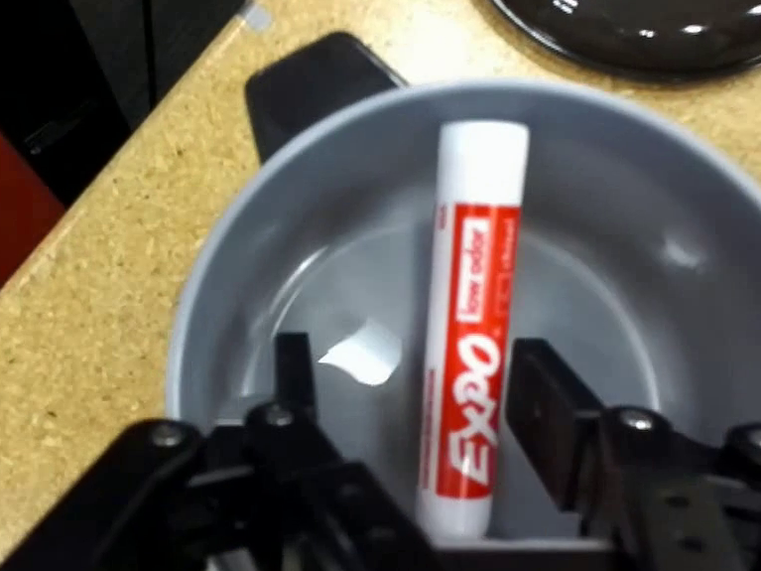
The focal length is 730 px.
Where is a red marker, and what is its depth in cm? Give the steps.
Location: (482, 152)
Opposite edges: (428, 325), (507, 333)
Size in the image = sqrt((507 - 428)^2 + (333 - 325)^2) = 79 px
True size: about 1.9 cm
Distance from the camera = focal length * true size / size in the image = 730 * 1.9 / 79 = 17.6 cm
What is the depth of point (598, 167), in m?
0.178
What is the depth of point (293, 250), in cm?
19.3
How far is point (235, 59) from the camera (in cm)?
21.8
